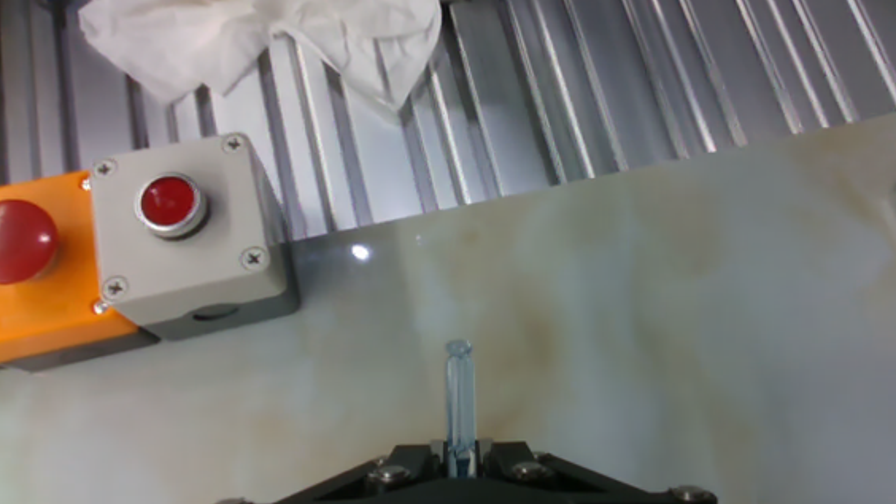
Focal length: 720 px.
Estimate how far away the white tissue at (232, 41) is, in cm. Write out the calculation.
Physical span ≈ 21.4 cm
Opposite edges: (89, 41), (436, 41)
Span in pixels = 436 - 89 = 347 px
Depth = focal length × physical span / span in pixels = 720 × 21.4 / 347 = 44.4 cm
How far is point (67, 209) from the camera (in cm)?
34.7
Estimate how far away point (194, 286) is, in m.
0.322
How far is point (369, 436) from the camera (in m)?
0.386
